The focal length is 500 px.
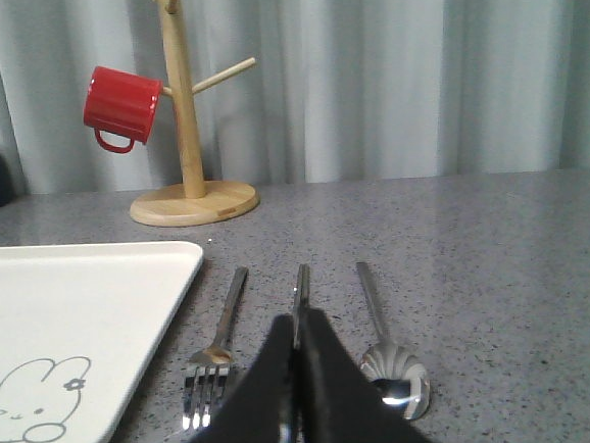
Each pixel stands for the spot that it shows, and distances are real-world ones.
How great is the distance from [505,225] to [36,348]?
1.352 feet

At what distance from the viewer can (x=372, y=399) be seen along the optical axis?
7.8cm

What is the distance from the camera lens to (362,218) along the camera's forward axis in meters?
0.528

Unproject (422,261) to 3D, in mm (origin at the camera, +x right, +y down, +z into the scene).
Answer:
(106, 34, 423)

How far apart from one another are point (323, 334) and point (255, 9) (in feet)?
1.943

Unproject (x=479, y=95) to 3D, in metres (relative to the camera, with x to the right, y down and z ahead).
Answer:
(0.238, -0.163, 0.654)

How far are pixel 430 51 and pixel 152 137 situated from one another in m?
0.373

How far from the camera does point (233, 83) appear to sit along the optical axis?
637 mm

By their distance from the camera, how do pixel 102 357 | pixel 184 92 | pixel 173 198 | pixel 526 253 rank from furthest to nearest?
pixel 173 198 → pixel 184 92 → pixel 526 253 → pixel 102 357

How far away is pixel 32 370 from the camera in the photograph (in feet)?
0.998

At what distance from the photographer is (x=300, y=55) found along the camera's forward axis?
0.627 meters

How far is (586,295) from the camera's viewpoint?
0.355 meters

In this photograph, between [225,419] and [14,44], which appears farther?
[14,44]

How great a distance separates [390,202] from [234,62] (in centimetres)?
26.2

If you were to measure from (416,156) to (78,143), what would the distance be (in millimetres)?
463

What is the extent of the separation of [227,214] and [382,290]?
0.228 m

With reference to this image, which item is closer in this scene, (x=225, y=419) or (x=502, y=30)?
(x=225, y=419)

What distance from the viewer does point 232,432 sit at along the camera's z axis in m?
0.070

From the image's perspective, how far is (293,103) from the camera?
2.139 feet

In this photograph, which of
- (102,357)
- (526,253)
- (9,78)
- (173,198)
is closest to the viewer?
(102,357)

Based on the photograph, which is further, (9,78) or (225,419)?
(9,78)

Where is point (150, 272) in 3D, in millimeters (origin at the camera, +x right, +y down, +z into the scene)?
(-122, 43, 427)

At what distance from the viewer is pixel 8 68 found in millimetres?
642
